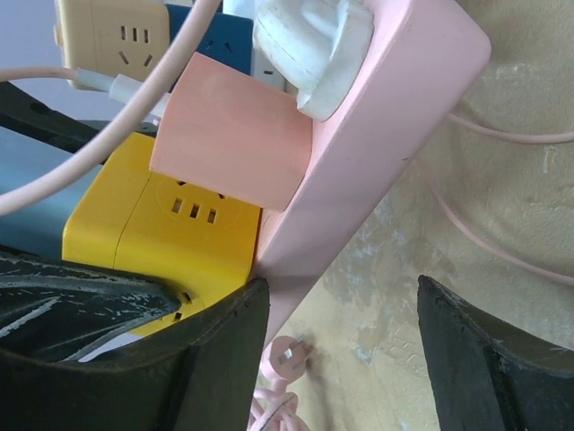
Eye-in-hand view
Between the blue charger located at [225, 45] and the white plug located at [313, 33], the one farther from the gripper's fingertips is the blue charger.
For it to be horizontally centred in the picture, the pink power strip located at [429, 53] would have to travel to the left.
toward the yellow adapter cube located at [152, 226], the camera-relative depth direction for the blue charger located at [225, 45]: closer
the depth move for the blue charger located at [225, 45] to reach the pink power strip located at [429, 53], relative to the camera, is closer
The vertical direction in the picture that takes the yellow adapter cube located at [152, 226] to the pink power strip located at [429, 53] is up.
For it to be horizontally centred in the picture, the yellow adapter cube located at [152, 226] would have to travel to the right.
